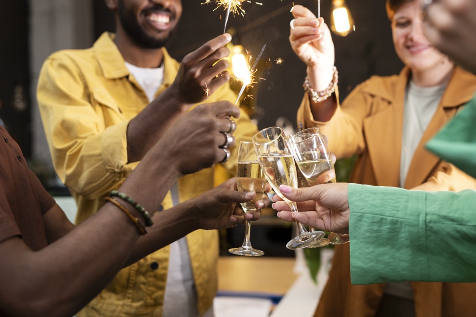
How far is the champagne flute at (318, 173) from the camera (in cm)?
117.0
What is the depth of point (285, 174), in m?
1.163
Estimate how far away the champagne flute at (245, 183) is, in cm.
119.6
